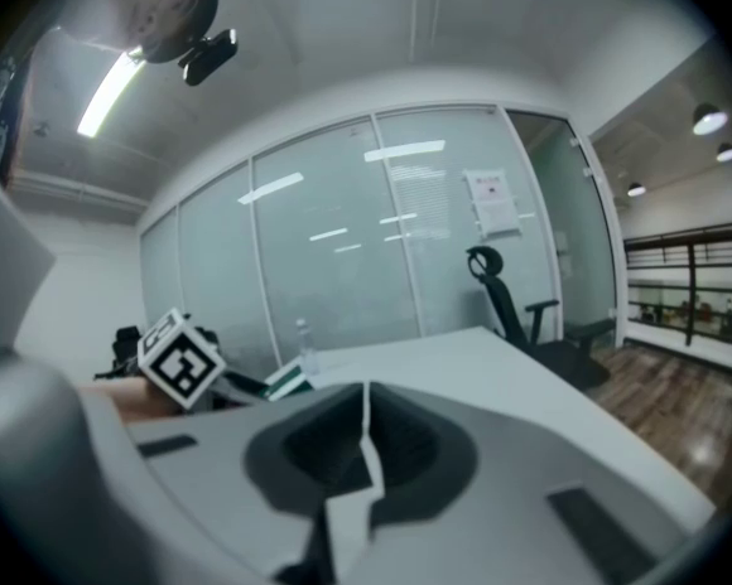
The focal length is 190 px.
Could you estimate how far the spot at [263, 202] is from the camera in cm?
Approximately 132 cm.
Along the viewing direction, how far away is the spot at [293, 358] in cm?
It's 134 cm away.
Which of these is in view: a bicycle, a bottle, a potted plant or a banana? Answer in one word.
Bottle
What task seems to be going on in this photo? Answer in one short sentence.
A gripper is being held over a white table, but it isn't clear what it is about to do.
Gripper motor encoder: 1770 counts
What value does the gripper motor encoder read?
1770 counts
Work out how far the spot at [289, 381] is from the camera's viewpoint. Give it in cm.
Approximately 25 cm.
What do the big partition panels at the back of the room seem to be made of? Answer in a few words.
Frosted glass
